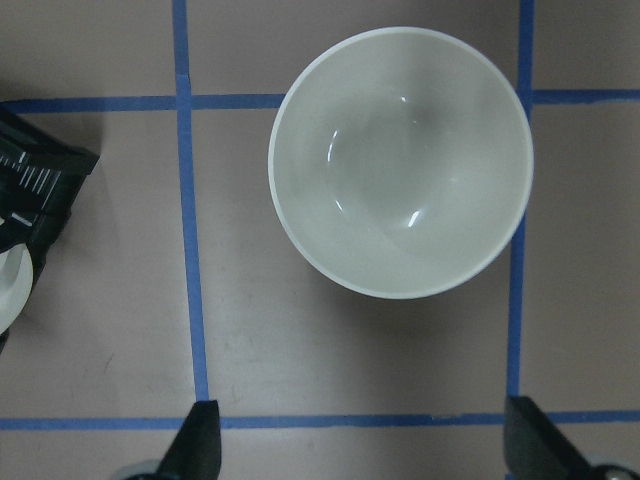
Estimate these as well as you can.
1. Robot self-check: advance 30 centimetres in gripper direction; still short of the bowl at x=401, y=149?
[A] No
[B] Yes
[A] No
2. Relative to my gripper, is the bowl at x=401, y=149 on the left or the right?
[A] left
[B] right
[B] right
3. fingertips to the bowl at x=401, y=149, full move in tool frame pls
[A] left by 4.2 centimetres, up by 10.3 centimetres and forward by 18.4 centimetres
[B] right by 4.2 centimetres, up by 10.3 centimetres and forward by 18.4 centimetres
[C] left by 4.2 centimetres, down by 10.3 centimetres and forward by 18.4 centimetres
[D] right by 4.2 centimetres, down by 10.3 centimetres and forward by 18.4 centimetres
[B] right by 4.2 centimetres, up by 10.3 centimetres and forward by 18.4 centimetres
